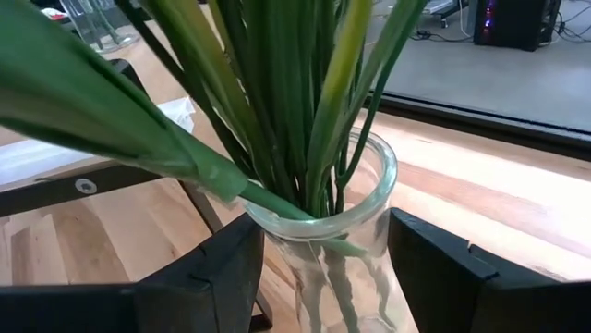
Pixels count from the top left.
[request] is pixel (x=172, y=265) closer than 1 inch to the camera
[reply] No.
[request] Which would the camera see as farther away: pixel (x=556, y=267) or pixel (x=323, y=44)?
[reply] Pixel (x=556, y=267).
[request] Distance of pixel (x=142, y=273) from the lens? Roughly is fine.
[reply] 10 inches.
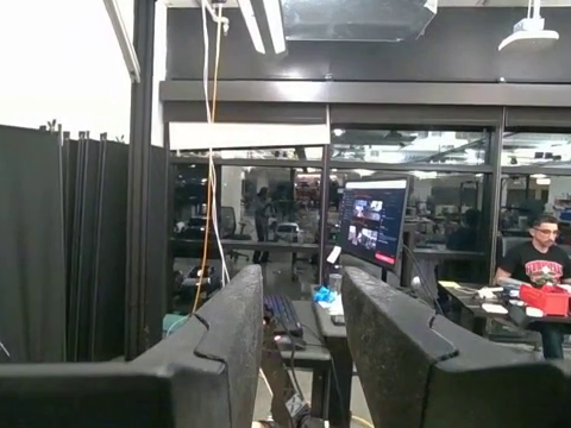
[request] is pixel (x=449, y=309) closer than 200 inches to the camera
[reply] Yes.
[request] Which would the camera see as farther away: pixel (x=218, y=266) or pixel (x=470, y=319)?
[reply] Pixel (x=218, y=266).
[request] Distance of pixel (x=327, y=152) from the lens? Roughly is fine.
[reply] 147 inches.
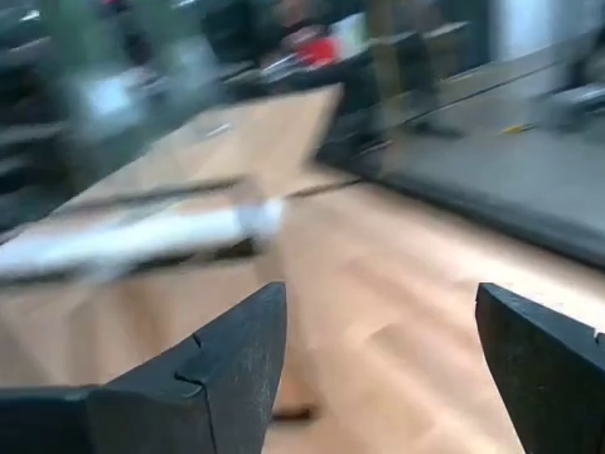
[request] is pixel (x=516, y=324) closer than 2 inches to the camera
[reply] No.
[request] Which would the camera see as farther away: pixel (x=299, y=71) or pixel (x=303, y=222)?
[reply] Pixel (x=299, y=71).
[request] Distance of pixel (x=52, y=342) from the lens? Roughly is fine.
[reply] 18 inches.
